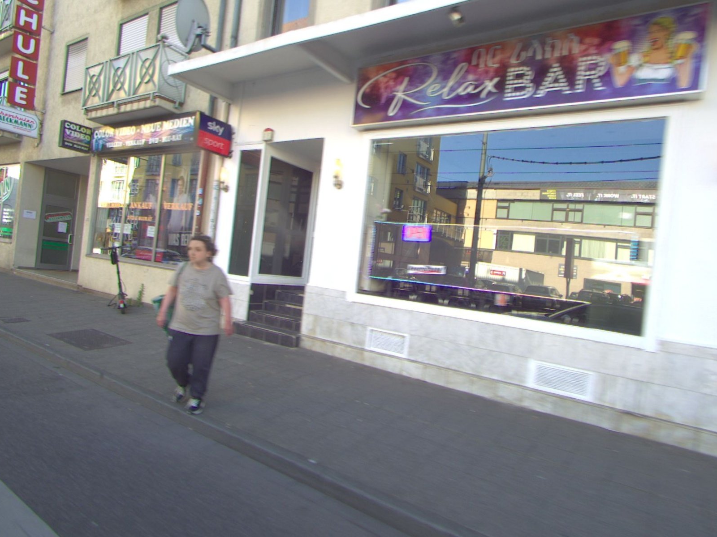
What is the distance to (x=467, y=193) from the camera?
9.95m

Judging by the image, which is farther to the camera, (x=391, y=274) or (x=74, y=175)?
(x=74, y=175)

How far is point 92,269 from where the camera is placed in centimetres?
1069

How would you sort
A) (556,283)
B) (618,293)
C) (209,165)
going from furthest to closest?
(209,165)
(556,283)
(618,293)

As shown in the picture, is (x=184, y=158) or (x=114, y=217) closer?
(x=184, y=158)

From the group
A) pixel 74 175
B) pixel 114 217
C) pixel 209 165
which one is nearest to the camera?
pixel 209 165

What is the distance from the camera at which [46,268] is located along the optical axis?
1426cm

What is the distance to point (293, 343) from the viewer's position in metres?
6.50

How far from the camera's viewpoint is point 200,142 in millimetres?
7499

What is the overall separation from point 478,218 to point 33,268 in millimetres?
13202

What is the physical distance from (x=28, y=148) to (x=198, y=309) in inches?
504

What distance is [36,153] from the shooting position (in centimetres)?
1305

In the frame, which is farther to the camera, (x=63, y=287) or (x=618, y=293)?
(x=63, y=287)

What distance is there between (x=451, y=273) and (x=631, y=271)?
6.27 ft

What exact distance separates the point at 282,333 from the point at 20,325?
4353 millimetres

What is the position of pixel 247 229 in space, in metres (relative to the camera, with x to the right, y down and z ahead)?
(-1.86, -0.64, 7.62)

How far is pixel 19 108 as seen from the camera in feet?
40.8

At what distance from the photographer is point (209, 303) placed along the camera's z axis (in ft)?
13.7

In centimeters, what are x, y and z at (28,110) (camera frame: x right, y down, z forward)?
(-887, -410, 1258)

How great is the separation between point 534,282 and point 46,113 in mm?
13977

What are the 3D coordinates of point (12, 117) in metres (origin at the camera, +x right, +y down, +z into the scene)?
(-9.13, -3.84, 12.37)

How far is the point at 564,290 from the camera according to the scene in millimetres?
4608

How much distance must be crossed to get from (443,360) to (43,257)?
13974mm
